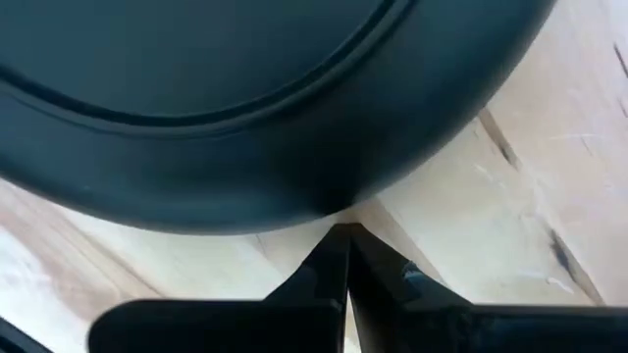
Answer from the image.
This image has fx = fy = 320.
The point at column 321, row 108 has a depth from the camera of 8.6 cm.
The distance between the camera and the point at column 383, row 138 comes out to 8.9 cm.
The photo places the point at column 485, row 183 at a depth of 10.2 cm.
